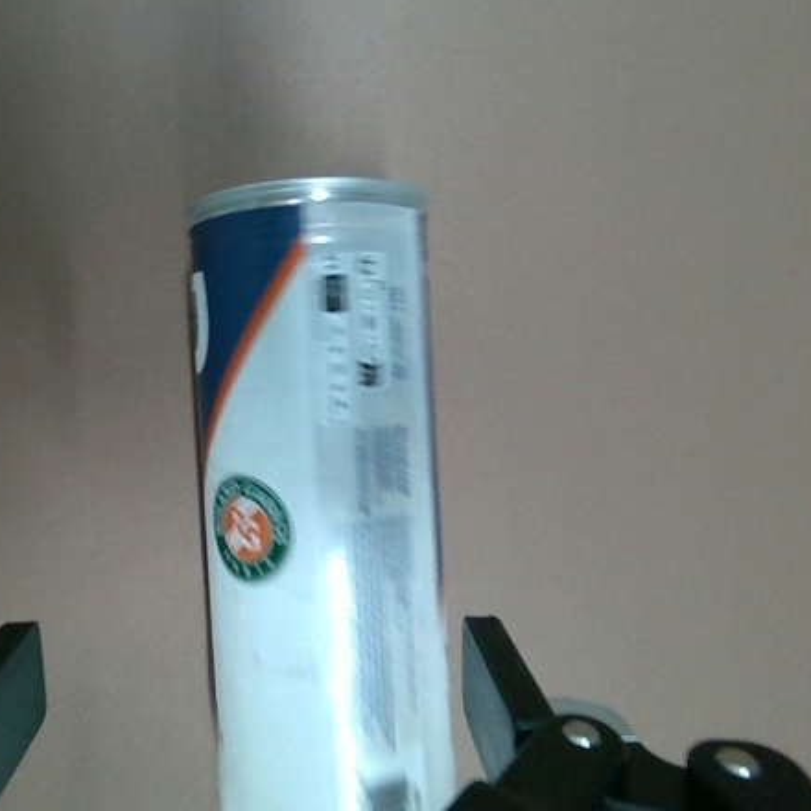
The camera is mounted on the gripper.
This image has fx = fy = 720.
[request] What planar nudge makes the fingers point straight at the can at (317, 515)? No need to be exact.
[reply] Right: 15 millimeters; up: 22 millimeters.
[request] How far is the can at (317, 515) in front of your fingers, counting only the direction they point? No need to be exact.
[reply] About 18 millimeters.
